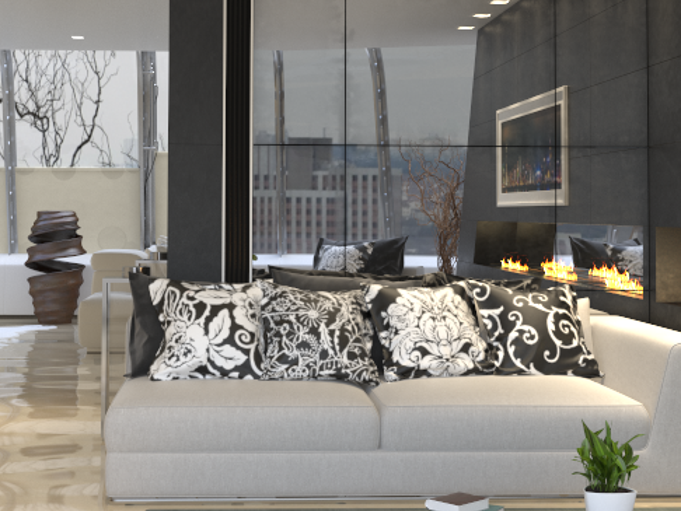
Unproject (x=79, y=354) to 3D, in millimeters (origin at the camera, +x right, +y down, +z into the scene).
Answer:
(-2238, 849, 10640)

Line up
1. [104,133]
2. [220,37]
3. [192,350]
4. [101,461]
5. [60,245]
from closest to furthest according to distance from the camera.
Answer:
[192,350] → [101,461] → [220,37] → [60,245] → [104,133]

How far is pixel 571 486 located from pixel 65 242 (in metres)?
8.93

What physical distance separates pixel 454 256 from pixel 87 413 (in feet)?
8.20

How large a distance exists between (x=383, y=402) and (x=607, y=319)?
5.30ft

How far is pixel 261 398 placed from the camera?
536 cm

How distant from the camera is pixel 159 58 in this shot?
13867 mm

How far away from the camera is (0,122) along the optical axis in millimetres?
14022

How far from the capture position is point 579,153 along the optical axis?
679 cm

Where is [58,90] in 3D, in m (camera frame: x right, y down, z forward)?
(-3.22, -1.88, 13.97)

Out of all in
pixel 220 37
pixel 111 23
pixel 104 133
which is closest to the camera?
pixel 220 37

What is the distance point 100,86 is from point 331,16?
310 inches

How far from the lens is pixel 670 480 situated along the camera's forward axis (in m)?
5.45

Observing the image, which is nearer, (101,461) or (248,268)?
(101,461)

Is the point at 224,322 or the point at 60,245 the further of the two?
the point at 60,245

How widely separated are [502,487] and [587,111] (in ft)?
7.70

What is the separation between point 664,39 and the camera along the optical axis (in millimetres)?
6536

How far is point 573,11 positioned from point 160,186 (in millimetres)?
8336

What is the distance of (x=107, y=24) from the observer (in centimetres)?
1091

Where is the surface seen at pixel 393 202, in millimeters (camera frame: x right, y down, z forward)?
(281, -288, 6699)

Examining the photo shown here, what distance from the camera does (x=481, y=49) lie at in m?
6.72

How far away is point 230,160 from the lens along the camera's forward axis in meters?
6.61

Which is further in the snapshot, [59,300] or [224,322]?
[59,300]
